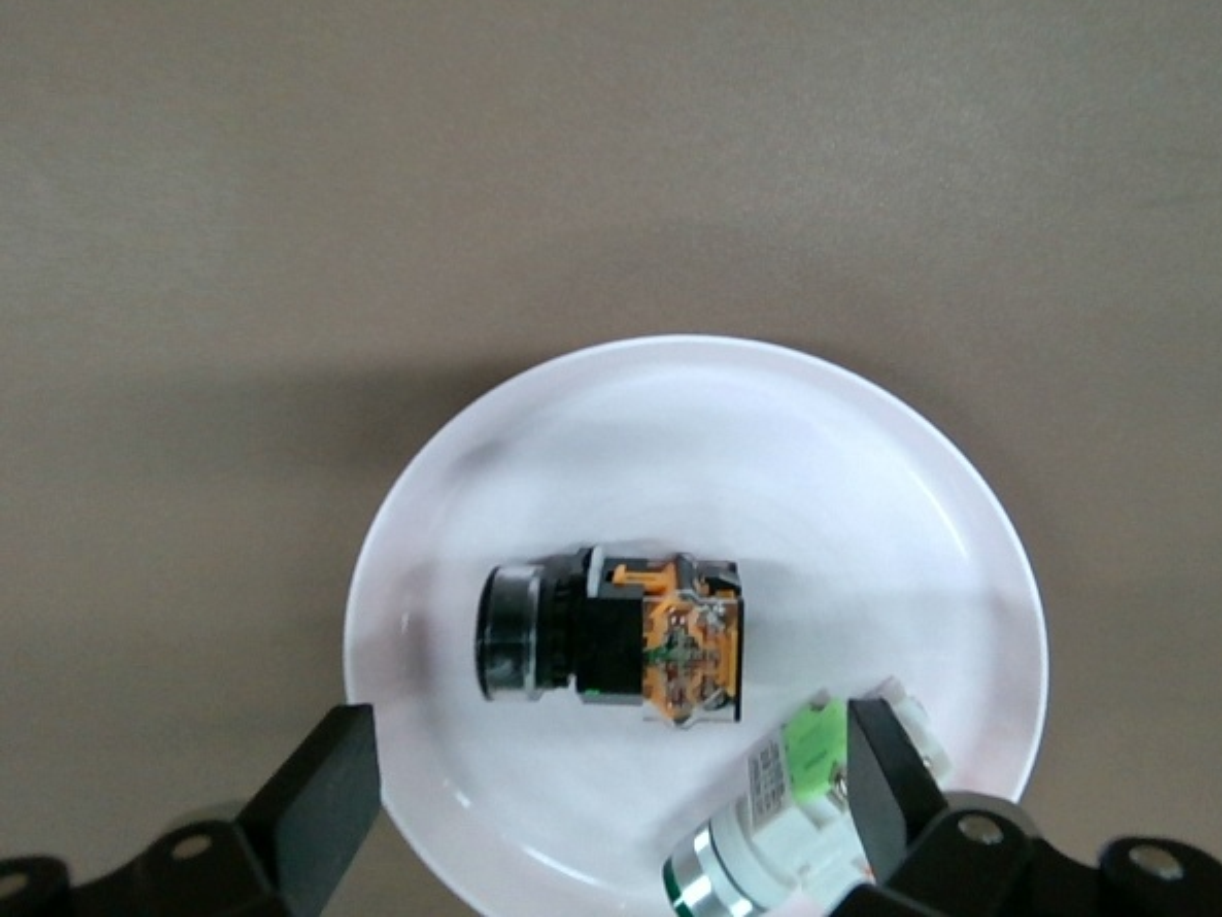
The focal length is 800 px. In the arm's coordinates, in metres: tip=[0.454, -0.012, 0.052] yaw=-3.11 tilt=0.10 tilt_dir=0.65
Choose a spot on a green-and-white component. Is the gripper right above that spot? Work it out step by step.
Green-and-white component: at (788, 821)
Spot straight below the gripper: (628, 649)
Gap right in the picture ≈ 0.039 m
Gap up in the picture ≈ -0.042 m
Picture right, in the arm's axes = (cos(yaw), sin(yaw)) = (cos(-3.11), sin(-3.11)) = (-1.000, -0.032)
Picture up, in the arm's axes = (-sin(yaw), cos(yaw)) = (0.032, -1.000)
Move = gap right * picture right + gap up * picture up = 0.039 * (-1.000, -0.032) + (-0.042) * (0.032, -1.000) = (-0.040, 0.041) m
New position = tip + move = (0.454, -0.012) + (-0.040, 0.041) = (0.414, 0.029) m
Distance to move = sqrt((-0.040)^2 + 0.041^2) = 0.057 m
Lined up (within 0.02 m)? 0.057 >= 0.02, so no
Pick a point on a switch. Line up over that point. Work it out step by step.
Switch: at (615, 639)
Spot straight below the gripper: (628, 649)
Gap right in the picture ≈ -0.003 m
Gap up in the picture ≈ 0.002 m
Picture right, in the arm's axes = (cos(yaw), sin(yaw)) = (cos(-3.11), sin(-3.11)) = (-1.000, -0.032)
Picture up, in the arm's axes = (-sin(yaw), cos(yaw)) = (0.032, -1.000)
Move = gap right * picture right + gap up * picture up = -0.003 * (-1.000, -0.032) + 0.002 * (0.032, -1.000) = (0.003, -0.002) m
New position = tip + move = (0.454, -0.012) + (0.003, -0.002) = (0.457, -0.014) m
Distance to move = sqrt(0.003^2 + (-0.002)^2) = 0.004 m
Lined up before the move (within 0.02 m)? 0.004 < 0.02, so yes
